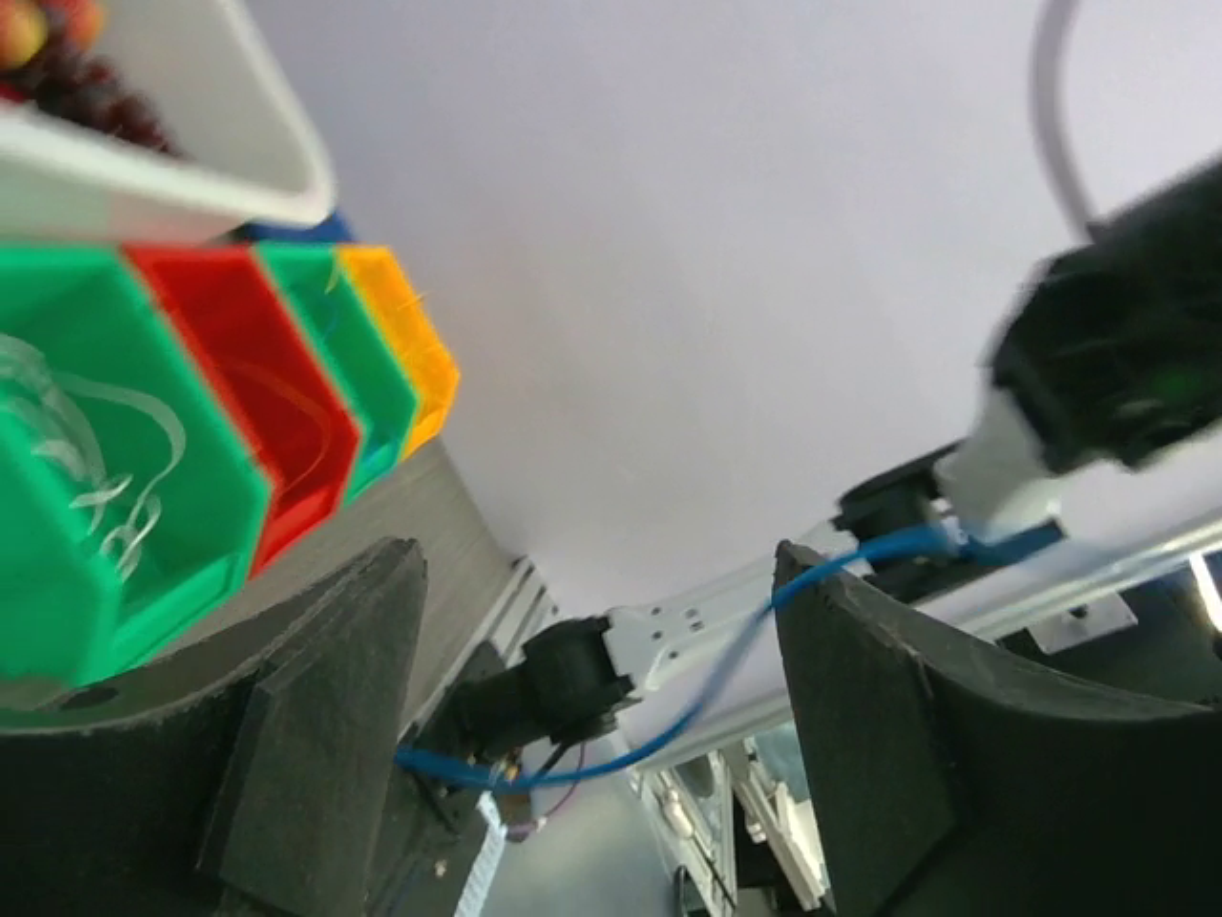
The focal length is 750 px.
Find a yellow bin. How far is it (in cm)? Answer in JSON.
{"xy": [375, 276], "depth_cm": 69.6}
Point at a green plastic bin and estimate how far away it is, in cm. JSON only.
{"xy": [308, 276], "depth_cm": 56.5}
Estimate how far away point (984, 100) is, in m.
0.76
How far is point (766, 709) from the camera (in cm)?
89.4
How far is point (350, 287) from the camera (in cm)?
58.7
